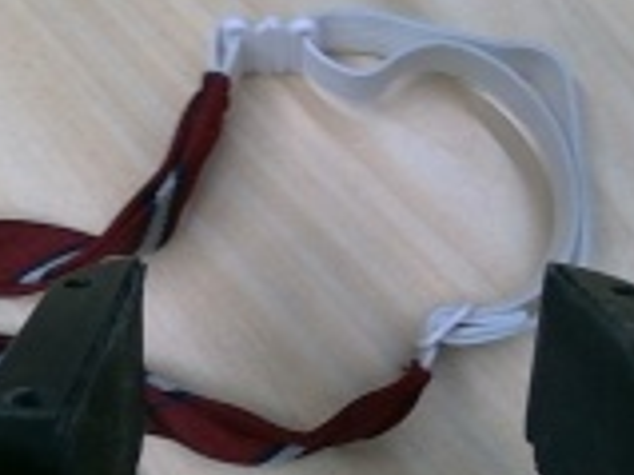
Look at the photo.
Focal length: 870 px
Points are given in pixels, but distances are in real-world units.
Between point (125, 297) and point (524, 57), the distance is 0.101 m.
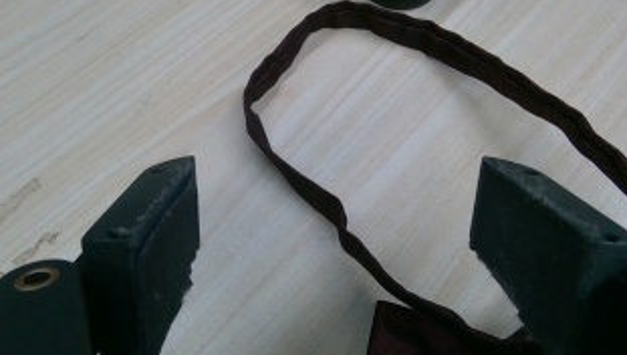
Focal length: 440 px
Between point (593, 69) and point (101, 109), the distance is 0.211 m.
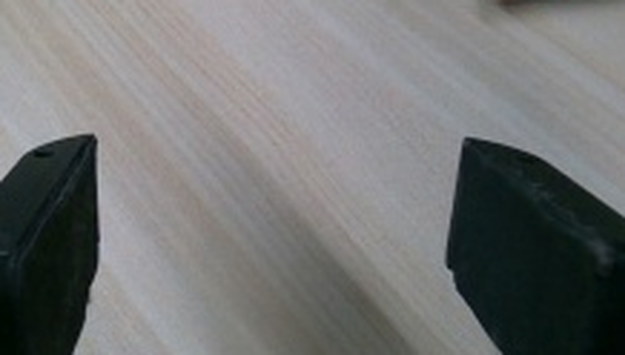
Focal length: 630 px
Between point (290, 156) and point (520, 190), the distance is 0.076 m.
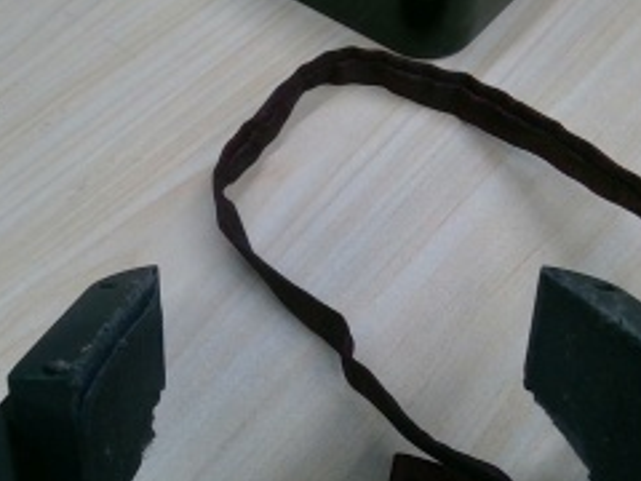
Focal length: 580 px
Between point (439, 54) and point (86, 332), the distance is 0.167 m.
